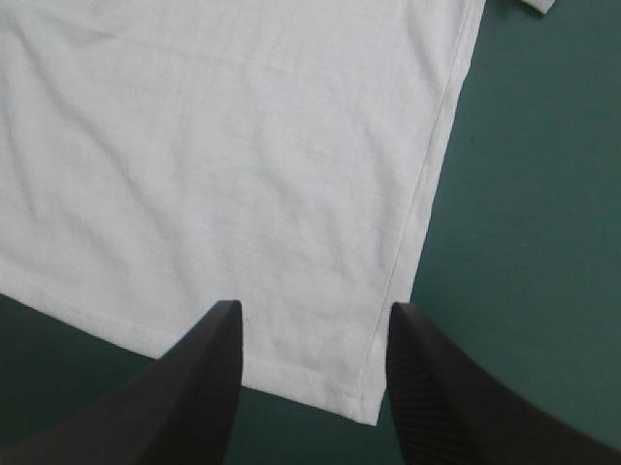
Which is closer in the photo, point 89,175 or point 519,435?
point 519,435

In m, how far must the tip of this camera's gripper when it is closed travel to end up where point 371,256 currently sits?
0.17

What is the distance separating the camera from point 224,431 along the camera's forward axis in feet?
0.34

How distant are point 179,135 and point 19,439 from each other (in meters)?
0.23

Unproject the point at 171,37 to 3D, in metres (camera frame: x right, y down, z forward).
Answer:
(-0.098, -0.122, 0.341)

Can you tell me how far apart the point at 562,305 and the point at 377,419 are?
124mm

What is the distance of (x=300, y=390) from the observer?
0.953ft

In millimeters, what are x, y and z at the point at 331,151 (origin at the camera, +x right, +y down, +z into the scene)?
(14, -37, 302)

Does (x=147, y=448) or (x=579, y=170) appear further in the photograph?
(x=579, y=170)

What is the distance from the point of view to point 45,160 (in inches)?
13.33

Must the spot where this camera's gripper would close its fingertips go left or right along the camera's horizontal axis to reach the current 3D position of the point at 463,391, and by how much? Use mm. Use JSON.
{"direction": "right", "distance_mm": 24}

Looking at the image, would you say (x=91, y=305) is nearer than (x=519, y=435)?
No

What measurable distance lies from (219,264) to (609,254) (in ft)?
0.75

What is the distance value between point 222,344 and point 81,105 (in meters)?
0.30

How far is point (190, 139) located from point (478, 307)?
21.2 centimetres

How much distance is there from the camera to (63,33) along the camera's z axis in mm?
359

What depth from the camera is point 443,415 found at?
7.8 cm

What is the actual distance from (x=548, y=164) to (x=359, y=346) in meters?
0.16

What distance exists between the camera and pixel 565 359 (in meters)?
0.27

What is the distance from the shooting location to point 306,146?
30.6 cm

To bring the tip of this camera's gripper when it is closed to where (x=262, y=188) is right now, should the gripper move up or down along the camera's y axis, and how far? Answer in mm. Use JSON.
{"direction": "up", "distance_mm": 46}

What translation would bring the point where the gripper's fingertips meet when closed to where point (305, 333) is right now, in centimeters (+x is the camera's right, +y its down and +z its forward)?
(-0.4, 4.4, 17.2)

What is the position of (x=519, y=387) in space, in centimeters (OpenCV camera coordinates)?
(11.8, 10.0, 27.2)

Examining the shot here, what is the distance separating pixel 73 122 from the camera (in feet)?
1.13

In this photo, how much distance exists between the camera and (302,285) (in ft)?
0.97
